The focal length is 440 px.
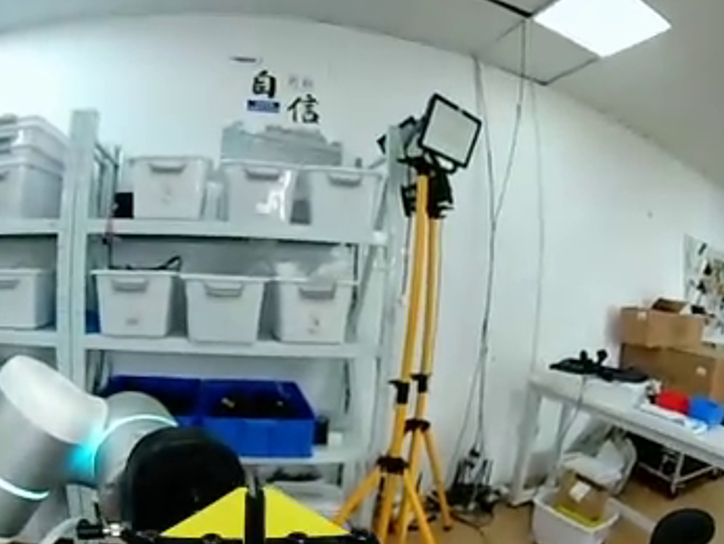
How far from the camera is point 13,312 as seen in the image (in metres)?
1.261

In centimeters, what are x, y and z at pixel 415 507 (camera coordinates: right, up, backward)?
(23.3, -84.1, -145.2)

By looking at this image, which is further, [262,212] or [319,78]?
[319,78]

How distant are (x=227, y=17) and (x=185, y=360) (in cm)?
182.2

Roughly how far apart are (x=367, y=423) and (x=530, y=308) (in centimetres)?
129.6

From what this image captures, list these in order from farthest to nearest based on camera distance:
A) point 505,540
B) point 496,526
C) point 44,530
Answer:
point 496,526, point 505,540, point 44,530

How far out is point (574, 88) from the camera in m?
2.692

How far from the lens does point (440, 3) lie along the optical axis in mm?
1973

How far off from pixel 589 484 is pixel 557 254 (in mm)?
1456

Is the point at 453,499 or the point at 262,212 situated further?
the point at 453,499

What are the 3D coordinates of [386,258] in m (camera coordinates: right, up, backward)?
(0.091, 0.052, -1.668)

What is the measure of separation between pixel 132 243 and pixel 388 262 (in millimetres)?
1081

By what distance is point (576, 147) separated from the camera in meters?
2.821

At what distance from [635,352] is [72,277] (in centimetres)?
341.6

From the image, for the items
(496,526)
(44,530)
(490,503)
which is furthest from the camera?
(490,503)

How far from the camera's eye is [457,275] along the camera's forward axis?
240.5 cm

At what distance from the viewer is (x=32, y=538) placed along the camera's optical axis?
1.095 metres

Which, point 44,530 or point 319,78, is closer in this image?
point 44,530

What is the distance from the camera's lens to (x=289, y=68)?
2.128 meters

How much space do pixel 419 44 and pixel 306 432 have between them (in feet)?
7.222

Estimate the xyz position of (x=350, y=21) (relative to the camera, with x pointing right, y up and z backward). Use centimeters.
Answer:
(1.3, 139.3, -219.0)

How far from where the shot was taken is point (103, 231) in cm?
134.3

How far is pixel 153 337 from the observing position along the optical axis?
1379 mm
